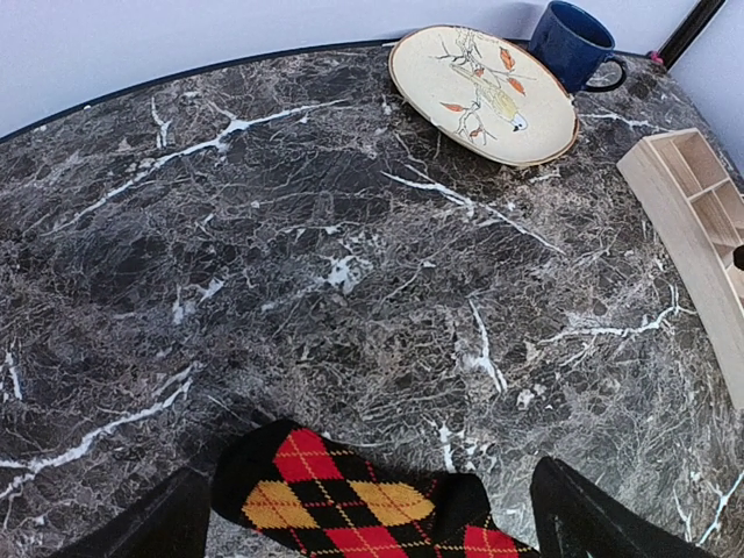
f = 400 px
Question: which direction should the robot hand go, and how much, to face the wooden tray located at x=695, y=215 straight on
Answer: Right 32.7 cm, up 2.6 cm

Question: how far do I still have to push forward to be even with the argyle sock located at x=287, y=483
Answer: 8.5 cm

Question: How far does the TCP still need to travel forward to reach the level of the wooden tray located at x=695, y=215?
Answer: 23.5 cm

Question: With respect to the gripper, is the argyle sock located at x=287, y=483 located on the left or on the right?
Answer: Left

